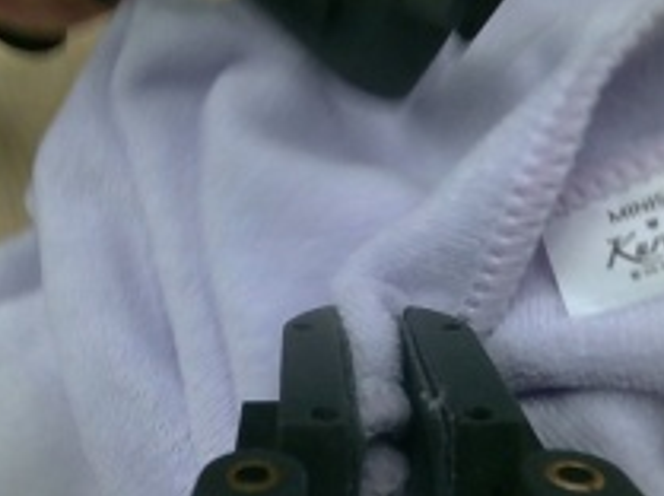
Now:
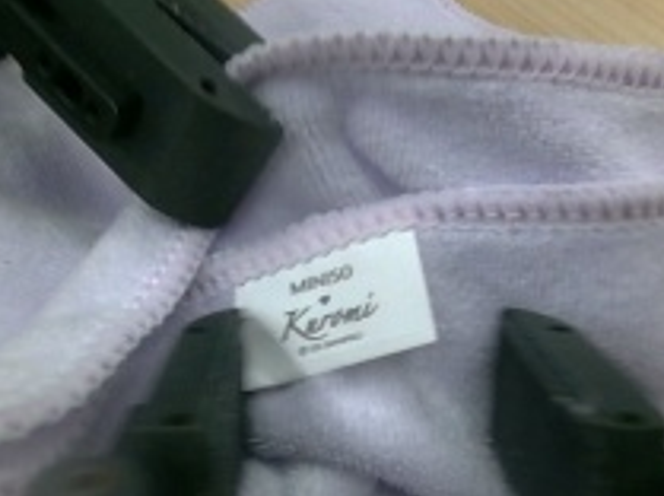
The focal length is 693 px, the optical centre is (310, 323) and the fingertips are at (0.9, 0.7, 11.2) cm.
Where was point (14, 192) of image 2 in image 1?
[278, 127]
